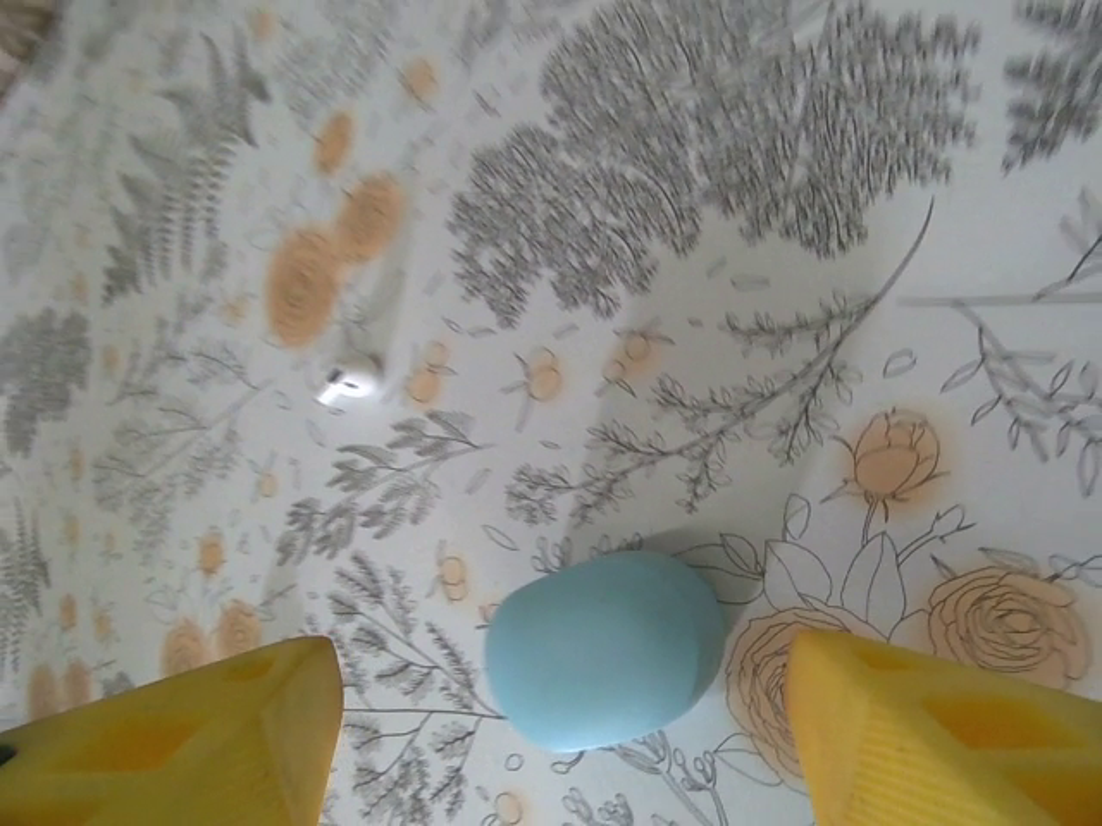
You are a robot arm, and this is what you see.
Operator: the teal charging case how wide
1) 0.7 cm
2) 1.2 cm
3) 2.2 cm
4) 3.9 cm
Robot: 4
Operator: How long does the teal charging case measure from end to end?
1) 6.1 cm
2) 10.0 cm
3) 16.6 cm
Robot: 1
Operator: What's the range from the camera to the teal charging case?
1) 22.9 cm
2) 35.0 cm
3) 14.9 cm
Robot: 3
